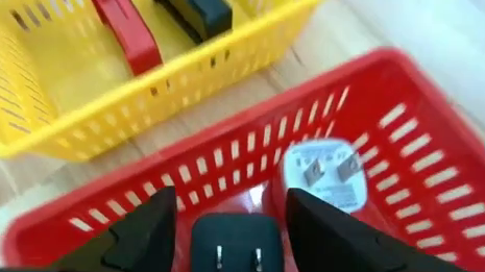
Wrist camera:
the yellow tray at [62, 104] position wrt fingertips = left: 87 millimeters / up: 11 millimeters / forward: 85 millimeters
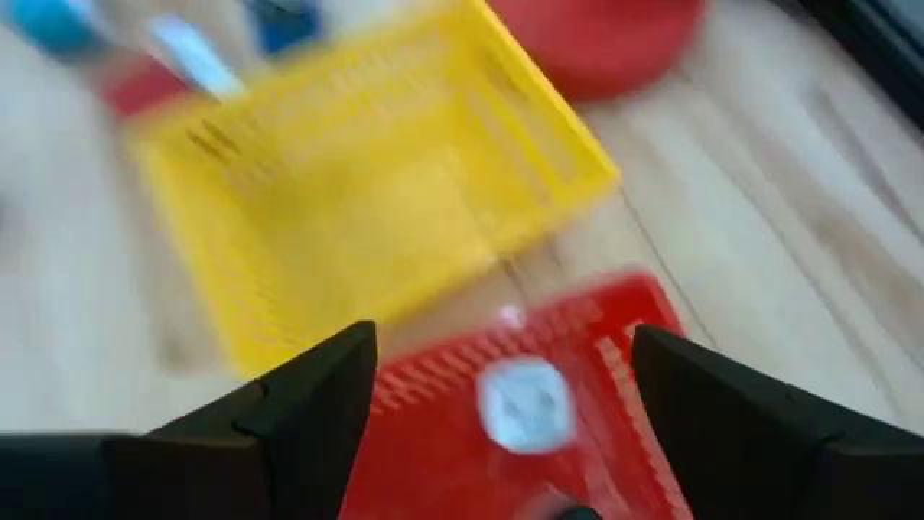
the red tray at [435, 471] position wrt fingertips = left: 22 millimeters / down: 91 millimeters / forward: 53 millimeters
